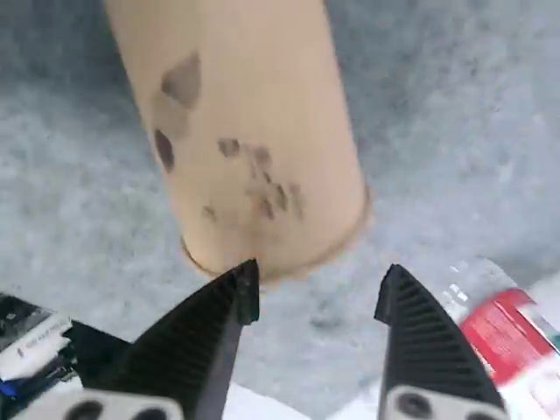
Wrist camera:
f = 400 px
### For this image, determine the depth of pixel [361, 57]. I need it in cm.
The camera is 17.6 centimeters from pixel [361, 57].

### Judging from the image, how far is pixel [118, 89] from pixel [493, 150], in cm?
Close to 23.9 centimeters.

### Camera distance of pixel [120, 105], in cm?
It's 14.5 centimeters away.

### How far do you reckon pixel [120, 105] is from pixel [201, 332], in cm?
Just about 9.1 centimeters.

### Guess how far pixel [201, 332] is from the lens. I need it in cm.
It's about 9.8 centimeters away.

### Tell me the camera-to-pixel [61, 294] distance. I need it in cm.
The camera is 19.6 centimeters from pixel [61, 294].

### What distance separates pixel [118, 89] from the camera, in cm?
That's 14.2 centimeters.

